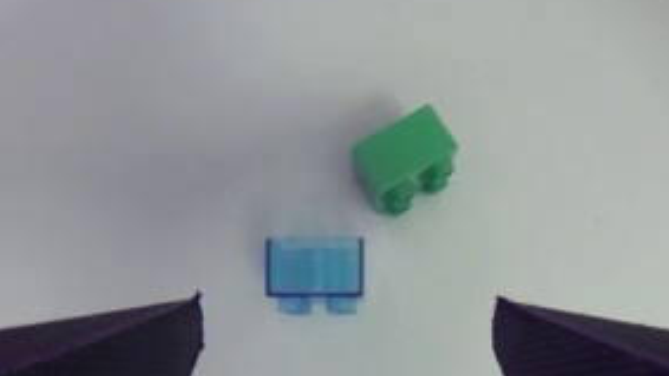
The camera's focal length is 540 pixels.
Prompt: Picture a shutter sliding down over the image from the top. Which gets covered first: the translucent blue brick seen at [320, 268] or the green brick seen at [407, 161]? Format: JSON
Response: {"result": "the green brick"}

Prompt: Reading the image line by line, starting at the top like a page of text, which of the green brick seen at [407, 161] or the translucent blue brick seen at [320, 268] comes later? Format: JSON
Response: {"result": "the translucent blue brick"}

